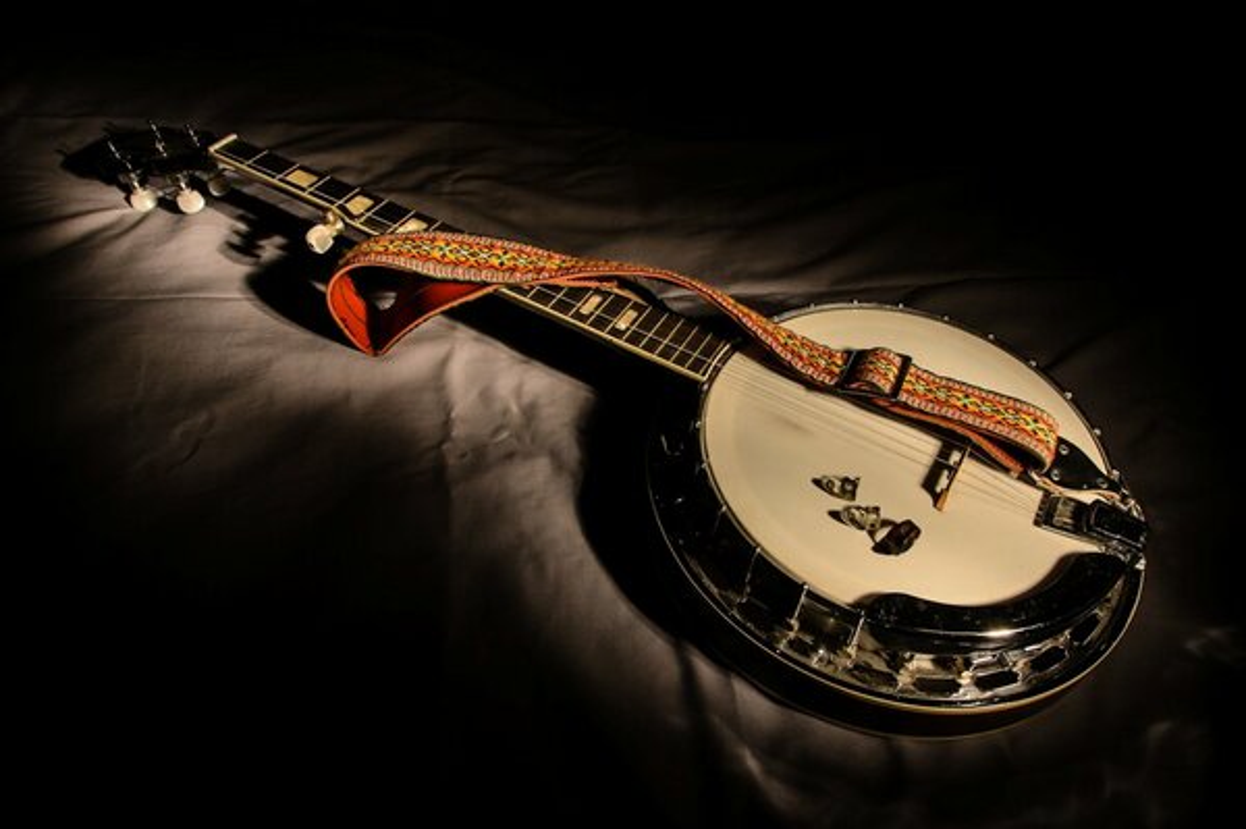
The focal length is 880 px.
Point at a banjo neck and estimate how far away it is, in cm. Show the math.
Location: (540, 298)
Edges: (208, 148), (719, 360)
Apparent size = sqrt((719 - 208)^2 + (360 - 148)^2) = 553 px
Physical size: about 45.4 cm
Distance from the camera = focal length * physical size / apparent size = 880 * 45.4 / 553 = 72.2 cm
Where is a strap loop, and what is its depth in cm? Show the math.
Location: (794, 350)
Edges: (345, 256), (1055, 424)
Apparent size = sqrt((1055 - 345)^2 + (424 - 256)^2) = 730 px
Physical size: about 55.8 cm
Distance from the camera = focal length * physical size / apparent size = 880 * 55.8 / 730 = 67.3 cm
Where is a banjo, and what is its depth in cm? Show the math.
Location: (783, 466)
Edges: (111, 134), (1116, 632)
Apparent size = sqrt((1116 - 111)^2 + (632 - 134)^2) = 1122 px
Physical size: about 77.9 cm
Distance from the camera = focal length * physical size / apparent size = 880 * 77.9 / 1122 = 61.1 cm
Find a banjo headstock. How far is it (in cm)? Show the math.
Location: (158, 165)
Edges: (86, 152), (227, 181)
Apparent size = sqrt((227 - 86)^2 + (181 - 152)^2) = 144 px
Physical size: about 14.1 cm
Distance from the camera = focal length * physical size / apparent size = 880 * 14.1 / 144 = 86.2 cm
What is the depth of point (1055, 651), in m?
0.579
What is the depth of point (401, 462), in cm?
76.2
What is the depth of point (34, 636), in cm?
63.8
